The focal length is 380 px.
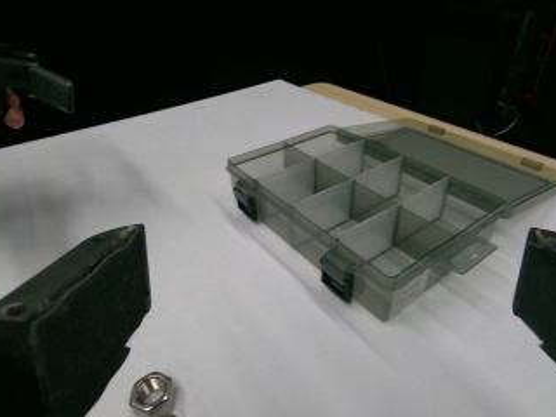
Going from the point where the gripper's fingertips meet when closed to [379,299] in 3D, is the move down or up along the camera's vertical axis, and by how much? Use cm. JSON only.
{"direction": "down", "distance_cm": 4.9}

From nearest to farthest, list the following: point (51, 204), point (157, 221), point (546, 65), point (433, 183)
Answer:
point (433, 183)
point (157, 221)
point (51, 204)
point (546, 65)

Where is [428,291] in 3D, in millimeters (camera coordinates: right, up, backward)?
(104, -57, -256)

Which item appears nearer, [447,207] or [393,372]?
[393,372]

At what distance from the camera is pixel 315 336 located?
0.234m

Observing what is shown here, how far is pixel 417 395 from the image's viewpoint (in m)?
0.197

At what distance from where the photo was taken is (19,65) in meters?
0.299

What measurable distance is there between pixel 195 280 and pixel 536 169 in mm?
347

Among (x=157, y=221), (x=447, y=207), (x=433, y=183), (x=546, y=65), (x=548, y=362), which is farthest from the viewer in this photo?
(x=546, y=65)

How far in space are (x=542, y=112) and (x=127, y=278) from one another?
1.805 metres

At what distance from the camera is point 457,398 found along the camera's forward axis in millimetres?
194

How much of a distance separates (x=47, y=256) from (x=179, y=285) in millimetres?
125

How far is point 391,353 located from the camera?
0.718 feet

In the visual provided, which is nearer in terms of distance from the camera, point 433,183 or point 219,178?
point 433,183

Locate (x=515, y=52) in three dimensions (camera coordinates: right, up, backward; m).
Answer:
(0.932, 0.612, -1.437)

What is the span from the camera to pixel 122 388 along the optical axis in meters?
0.215

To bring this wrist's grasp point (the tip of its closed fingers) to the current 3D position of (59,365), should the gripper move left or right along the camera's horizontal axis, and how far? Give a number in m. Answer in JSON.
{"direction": "left", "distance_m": 0.047}

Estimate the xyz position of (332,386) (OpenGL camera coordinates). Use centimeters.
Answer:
(3.0, -9.8, -20.6)

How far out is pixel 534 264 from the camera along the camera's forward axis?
0.075 meters

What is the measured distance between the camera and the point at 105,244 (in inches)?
3.00

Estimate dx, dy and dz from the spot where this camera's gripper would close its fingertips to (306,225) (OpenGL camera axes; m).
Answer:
(0.007, -0.005, -0.151)

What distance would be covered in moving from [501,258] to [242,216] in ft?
0.700

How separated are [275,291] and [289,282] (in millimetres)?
13

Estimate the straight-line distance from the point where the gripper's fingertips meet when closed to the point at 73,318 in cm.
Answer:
6.9

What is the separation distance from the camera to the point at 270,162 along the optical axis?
37.2 cm

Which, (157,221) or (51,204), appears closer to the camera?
(157,221)

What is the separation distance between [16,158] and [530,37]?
5.579ft
